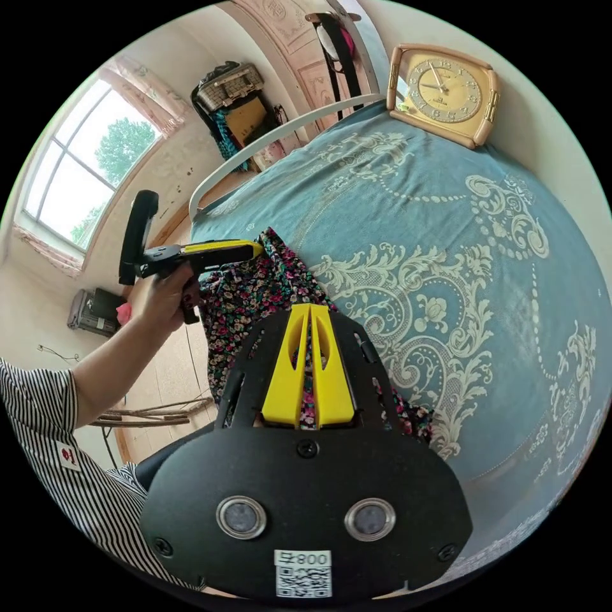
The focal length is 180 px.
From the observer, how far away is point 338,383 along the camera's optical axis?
0.071 m

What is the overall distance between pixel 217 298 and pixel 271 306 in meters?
0.114

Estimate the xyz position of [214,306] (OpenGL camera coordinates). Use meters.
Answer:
(-0.182, 0.012, -0.320)

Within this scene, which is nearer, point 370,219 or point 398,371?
point 398,371

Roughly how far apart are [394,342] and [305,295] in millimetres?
157

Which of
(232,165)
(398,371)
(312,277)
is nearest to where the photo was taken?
(398,371)

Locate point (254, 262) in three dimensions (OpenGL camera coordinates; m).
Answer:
(-0.104, 0.096, -0.326)

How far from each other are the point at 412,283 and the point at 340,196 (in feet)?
0.873

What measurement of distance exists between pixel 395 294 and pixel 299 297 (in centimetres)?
15.4

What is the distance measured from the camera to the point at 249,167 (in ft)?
5.959

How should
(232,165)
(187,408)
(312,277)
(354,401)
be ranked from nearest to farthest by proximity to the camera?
(354,401) < (312,277) < (232,165) < (187,408)

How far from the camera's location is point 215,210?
1.744ft

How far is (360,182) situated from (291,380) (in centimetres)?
46.9

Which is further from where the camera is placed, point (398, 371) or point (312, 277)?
point (312, 277)

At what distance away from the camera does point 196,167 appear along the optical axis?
178.9cm

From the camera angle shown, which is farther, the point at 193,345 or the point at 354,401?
the point at 193,345

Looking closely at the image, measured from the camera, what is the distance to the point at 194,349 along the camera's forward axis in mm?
1286

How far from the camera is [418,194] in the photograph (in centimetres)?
29.5

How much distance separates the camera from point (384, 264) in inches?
11.29

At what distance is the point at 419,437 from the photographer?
0.575 feet

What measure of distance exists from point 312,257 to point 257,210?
10.43 inches

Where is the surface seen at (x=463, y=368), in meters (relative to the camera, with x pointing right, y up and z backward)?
(0.231, -0.082, -0.198)

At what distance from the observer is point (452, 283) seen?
0.236m
